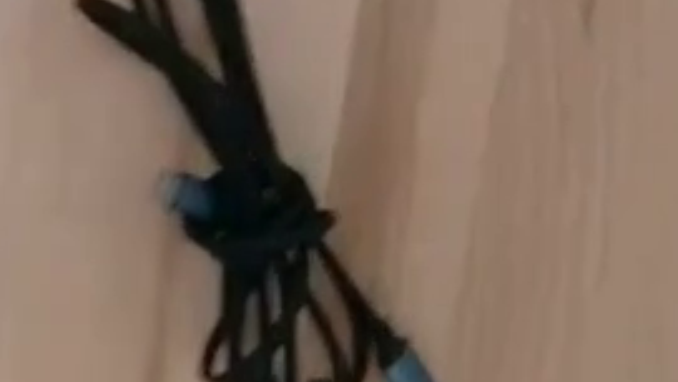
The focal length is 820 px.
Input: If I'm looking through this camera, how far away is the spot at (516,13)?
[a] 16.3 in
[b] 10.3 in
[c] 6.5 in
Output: b
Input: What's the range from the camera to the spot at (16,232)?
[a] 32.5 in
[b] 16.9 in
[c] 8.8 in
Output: c
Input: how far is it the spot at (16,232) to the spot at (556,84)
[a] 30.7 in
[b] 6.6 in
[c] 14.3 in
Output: b
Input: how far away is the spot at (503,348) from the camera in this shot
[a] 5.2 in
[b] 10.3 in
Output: b
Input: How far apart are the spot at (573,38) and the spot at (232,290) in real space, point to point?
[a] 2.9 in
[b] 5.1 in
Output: b
